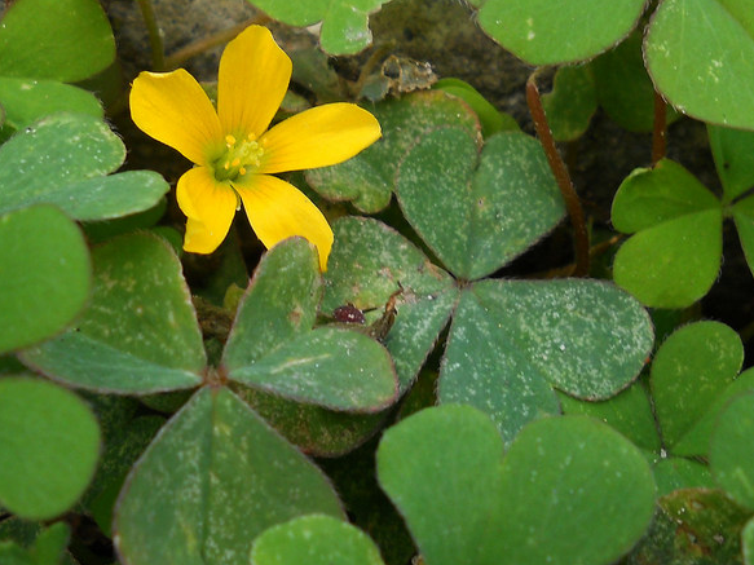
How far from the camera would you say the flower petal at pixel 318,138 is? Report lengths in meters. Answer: About 0.068 m from the camera.
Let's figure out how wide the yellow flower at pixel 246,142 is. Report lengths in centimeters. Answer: My estimate is 1.3 cm.
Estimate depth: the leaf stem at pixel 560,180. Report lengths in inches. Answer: It's roughly 2.8 in from the lens.
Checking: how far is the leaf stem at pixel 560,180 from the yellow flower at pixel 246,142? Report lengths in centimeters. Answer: They're about 1.8 cm apart.
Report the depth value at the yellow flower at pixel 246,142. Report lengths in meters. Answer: Roughly 0.069 m from the viewpoint.
